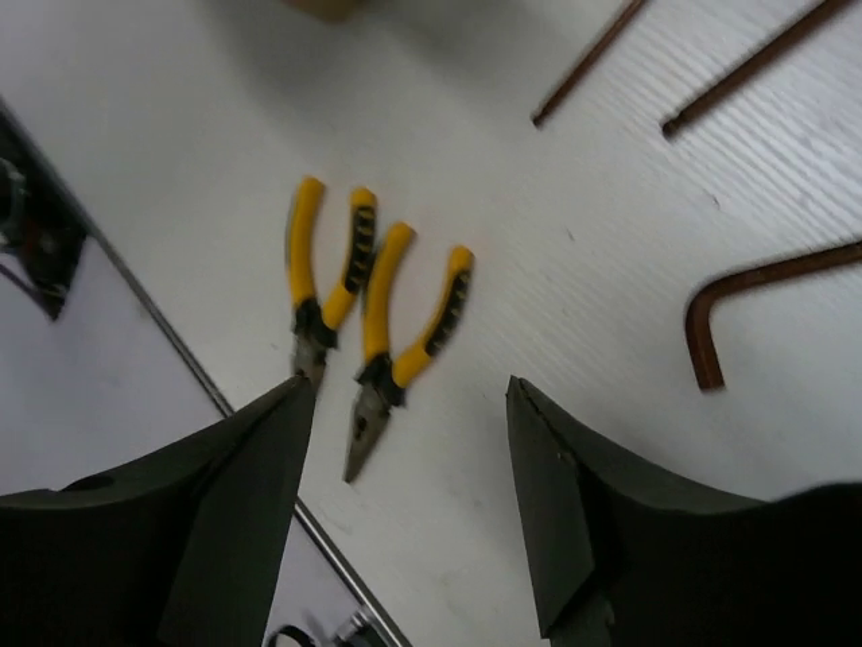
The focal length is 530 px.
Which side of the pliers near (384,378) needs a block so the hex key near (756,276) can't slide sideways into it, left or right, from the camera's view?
right
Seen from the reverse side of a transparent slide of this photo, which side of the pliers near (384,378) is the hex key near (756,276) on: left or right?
left
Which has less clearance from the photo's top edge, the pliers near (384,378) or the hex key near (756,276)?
the hex key
